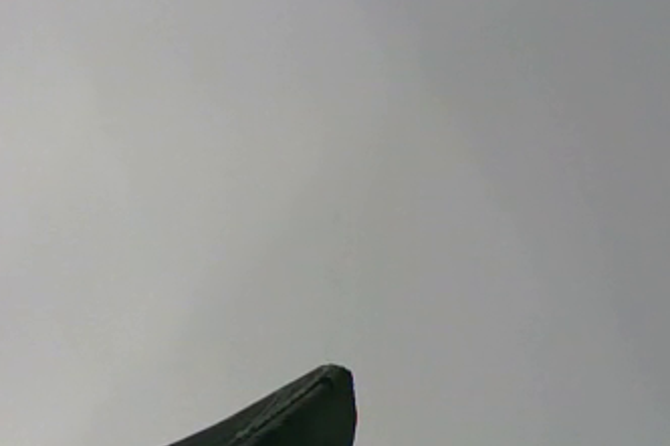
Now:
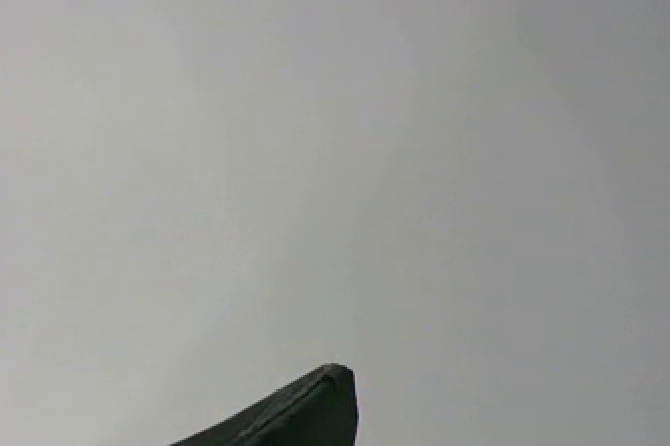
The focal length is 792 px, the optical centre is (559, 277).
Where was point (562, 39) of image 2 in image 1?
[469, 82]
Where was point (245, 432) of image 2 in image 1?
on the gripper
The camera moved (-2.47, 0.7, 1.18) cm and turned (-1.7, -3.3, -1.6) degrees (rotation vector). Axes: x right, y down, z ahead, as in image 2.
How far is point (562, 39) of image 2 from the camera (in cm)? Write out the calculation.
In image 1: (469, 82)
Lens distortion: small
Without the rotation = (469, 82) rotated by (1.7, 3.3, 1.6) degrees = (520, 56)
Shift in x = 520 - 562 = -42 px
Pixels from centre = 520 - 559 = -39 px
Depth = (focal length * move right - pixels from centre * move ahead) / shift = (792 * (-2.47) - (-39) * 1.18) / (-42) = (-1956.24 - (-46.02)) / (-42) = -1910.22 / (-42) = 45.5 cm
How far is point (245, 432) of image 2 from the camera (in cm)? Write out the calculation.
In image 1: it moves with the camera, so can't triangulate
Estimated depth: about 10.6 cm
